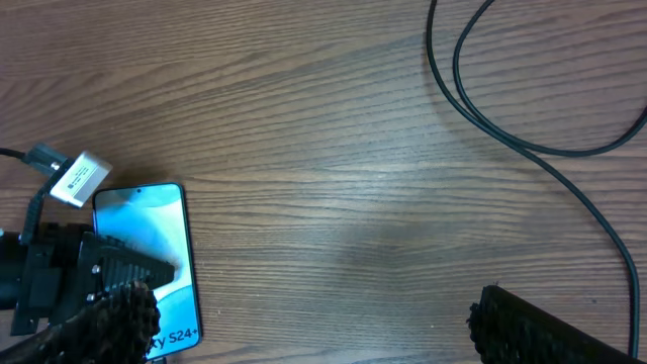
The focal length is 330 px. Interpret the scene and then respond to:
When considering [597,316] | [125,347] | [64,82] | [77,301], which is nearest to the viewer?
[125,347]

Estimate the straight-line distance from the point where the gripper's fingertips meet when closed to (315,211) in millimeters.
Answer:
210

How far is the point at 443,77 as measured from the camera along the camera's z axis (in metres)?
0.294

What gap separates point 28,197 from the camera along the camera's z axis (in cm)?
36.3

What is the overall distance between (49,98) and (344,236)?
366 mm

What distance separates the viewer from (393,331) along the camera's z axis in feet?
0.937

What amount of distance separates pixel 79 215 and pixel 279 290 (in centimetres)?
23.4

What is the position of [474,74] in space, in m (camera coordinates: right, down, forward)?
(0.137, -0.094, 0.289)

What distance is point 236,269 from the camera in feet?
1.032

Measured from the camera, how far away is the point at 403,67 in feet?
0.985

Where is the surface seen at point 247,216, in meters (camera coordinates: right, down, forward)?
(-0.071, 0.035, 0.316)

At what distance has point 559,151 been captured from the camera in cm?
27.1

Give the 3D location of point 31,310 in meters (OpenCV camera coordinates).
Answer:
(-0.192, 0.087, 0.216)

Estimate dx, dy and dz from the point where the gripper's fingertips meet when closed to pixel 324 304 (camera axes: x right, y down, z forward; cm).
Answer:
(0.3, 7.8, 20.3)

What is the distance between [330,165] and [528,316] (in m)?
0.239

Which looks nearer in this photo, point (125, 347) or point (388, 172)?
point (125, 347)

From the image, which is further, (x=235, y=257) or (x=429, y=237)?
(x=235, y=257)

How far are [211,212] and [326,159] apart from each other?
0.125m

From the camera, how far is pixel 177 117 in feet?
1.106

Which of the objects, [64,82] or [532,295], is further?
[64,82]

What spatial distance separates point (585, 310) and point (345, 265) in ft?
0.644

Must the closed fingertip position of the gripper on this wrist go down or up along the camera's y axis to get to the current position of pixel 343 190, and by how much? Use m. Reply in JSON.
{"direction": "up", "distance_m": 0.026}

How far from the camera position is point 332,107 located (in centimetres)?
30.9

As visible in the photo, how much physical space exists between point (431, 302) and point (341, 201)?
117 millimetres

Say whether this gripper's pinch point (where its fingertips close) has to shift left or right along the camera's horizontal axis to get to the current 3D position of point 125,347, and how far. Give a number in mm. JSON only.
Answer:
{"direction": "left", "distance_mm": 48}

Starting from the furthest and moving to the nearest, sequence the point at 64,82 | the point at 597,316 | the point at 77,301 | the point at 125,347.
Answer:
the point at 64,82 > the point at 597,316 > the point at 77,301 > the point at 125,347

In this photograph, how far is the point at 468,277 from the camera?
0.278 meters
